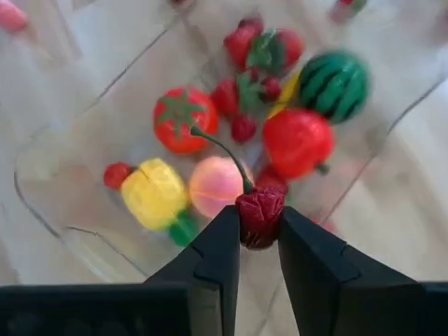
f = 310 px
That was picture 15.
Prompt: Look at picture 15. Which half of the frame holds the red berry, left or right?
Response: left

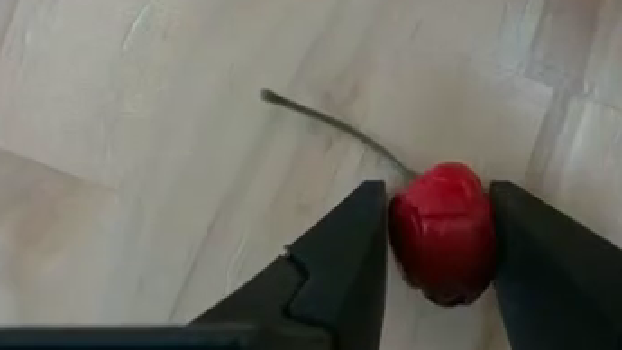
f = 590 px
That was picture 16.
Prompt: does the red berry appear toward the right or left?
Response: right

